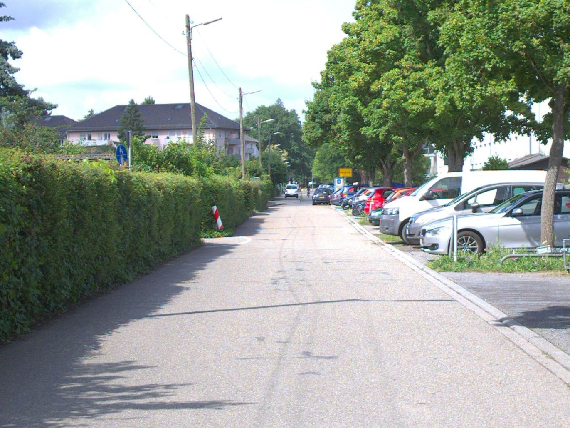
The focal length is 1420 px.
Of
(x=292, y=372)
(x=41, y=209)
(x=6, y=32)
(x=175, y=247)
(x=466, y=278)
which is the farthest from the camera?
(x=6, y=32)

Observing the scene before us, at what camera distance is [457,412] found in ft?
30.9

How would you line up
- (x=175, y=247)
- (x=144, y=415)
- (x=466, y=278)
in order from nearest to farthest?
(x=144, y=415)
(x=466, y=278)
(x=175, y=247)

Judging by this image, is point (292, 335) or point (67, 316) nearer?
point (292, 335)

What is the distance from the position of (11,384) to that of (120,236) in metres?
8.93

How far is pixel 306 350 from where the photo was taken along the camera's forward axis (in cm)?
1281

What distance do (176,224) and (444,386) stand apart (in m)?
17.3

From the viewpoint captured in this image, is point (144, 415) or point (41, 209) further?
point (41, 209)

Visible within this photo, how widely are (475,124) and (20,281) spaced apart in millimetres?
27699

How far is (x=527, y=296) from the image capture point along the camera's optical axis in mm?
18889

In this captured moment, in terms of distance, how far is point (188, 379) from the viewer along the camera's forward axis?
10.9 metres

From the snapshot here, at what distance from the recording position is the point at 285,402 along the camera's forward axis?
9813mm

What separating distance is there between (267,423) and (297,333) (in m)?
5.21

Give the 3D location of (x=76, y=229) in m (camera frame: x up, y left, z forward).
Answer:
(-0.16, 2.28, 15.64)

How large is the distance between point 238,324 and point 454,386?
4.66 meters

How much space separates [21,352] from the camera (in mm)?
12379

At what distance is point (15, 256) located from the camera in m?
13.1

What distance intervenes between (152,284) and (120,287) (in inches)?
57.8

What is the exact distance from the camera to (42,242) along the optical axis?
1428 centimetres

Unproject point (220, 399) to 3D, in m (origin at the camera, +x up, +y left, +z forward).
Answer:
(-1.27, 0.44, 9.88)

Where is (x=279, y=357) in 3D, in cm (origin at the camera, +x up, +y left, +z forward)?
(-122, 5, 1222)

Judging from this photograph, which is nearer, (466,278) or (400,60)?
(466,278)

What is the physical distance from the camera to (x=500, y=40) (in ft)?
81.3
